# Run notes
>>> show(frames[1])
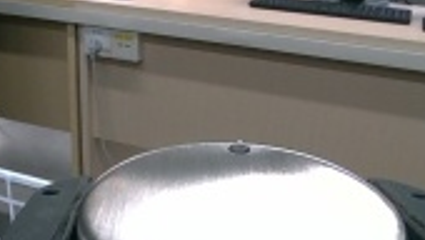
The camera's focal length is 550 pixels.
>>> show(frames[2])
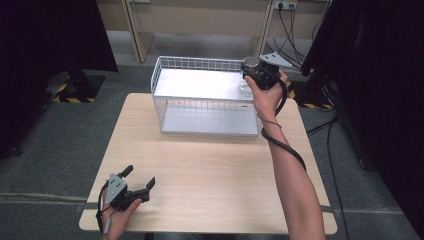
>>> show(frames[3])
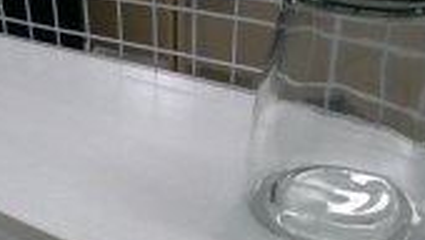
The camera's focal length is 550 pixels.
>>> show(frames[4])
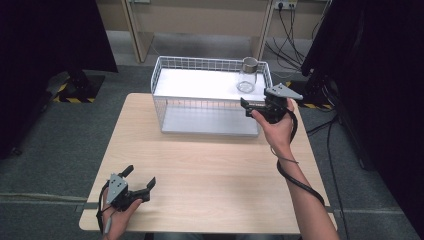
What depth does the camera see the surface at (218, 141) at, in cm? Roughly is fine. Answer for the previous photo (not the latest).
24 centimeters
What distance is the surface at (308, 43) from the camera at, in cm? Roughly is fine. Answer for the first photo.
136 centimeters
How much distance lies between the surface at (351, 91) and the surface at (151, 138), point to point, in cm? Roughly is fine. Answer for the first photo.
59 centimeters
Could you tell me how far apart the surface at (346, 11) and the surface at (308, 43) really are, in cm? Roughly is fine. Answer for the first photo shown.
24 centimeters
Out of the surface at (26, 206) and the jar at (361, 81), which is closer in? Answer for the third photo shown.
The jar at (361, 81)
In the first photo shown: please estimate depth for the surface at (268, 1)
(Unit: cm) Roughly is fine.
159 centimeters
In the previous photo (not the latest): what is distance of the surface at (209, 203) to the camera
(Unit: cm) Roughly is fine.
20 centimeters
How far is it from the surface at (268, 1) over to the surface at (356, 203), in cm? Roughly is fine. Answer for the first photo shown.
155 centimeters
